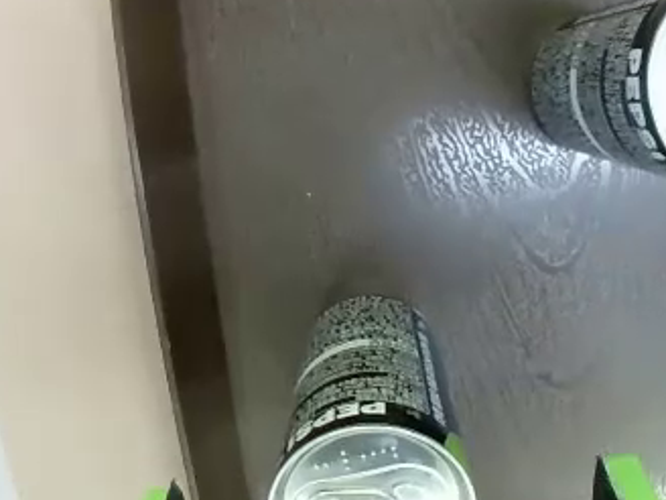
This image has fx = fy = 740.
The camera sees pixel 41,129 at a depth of 26.8 centimetres.
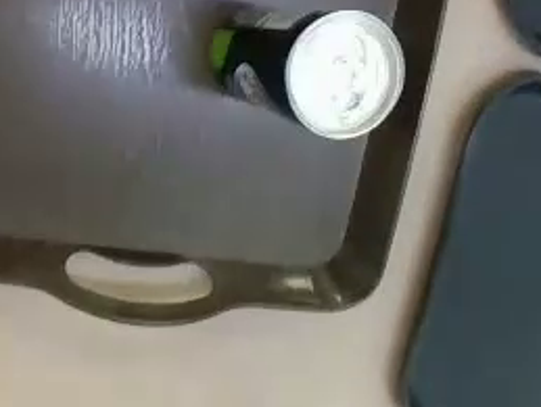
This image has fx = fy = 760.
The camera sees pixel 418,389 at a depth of 51.1 centimetres.
